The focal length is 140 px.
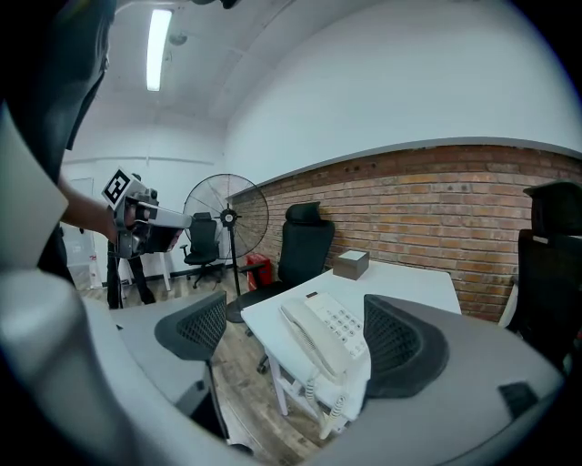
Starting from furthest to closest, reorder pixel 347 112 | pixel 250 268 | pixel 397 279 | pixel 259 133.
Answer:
pixel 259 133 → pixel 250 268 → pixel 347 112 → pixel 397 279

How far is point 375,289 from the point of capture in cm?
49.4

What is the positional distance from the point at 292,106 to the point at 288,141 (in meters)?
0.378

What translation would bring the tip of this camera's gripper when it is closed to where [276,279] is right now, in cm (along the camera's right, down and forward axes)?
(-18.7, 54.6, 151.3)

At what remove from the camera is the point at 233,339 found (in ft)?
3.163

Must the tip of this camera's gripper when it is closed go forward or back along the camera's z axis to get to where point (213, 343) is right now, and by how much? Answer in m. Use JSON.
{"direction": "back", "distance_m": 0.043}

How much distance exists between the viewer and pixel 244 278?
7.098 ft

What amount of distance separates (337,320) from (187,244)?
2763 millimetres

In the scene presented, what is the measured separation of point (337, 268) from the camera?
65.4cm

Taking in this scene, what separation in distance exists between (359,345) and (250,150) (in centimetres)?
205.3

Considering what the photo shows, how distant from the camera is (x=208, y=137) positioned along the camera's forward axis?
222.9cm

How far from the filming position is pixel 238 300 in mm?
917

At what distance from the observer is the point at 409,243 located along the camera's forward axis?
2.166 ft

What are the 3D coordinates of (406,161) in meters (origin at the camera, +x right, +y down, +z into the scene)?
(0.659, -0.399, 0.618)

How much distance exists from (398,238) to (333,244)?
0.470 metres

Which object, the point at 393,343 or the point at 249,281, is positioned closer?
the point at 393,343

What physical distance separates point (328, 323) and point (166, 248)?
384 millimetres

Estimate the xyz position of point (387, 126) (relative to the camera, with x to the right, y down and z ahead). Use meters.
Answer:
(0.518, -0.566, 0.563)

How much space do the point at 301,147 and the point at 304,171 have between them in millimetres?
220

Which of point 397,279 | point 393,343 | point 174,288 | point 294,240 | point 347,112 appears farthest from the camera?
point 174,288

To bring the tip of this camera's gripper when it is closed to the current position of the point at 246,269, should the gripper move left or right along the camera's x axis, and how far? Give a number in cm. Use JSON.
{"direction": "left", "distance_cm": 34.8}

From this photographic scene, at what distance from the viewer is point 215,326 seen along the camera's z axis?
0.227 feet

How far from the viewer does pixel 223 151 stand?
2.452 m

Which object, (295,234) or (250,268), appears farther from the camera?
(295,234)

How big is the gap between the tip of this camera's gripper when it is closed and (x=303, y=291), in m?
0.463

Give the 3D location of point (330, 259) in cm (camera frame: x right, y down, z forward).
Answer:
(30.3, 23.6, 107.9)

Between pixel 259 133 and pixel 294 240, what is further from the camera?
pixel 259 133
